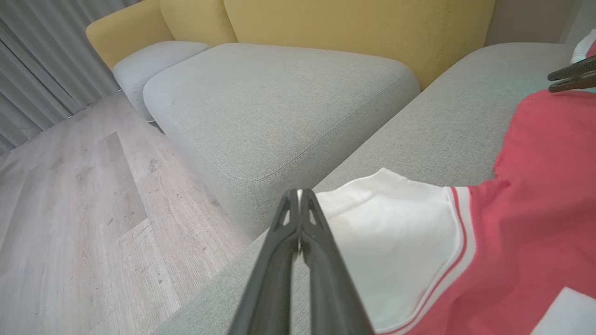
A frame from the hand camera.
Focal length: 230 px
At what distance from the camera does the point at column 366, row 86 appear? around 51 cm
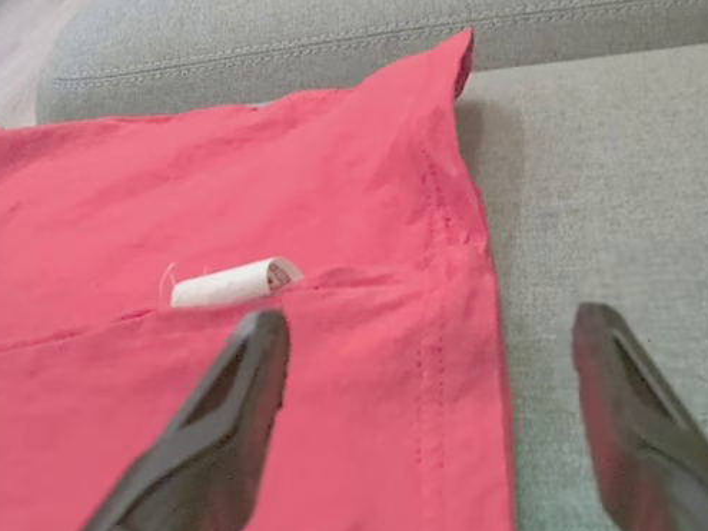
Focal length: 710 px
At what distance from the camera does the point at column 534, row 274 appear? around 18 cm
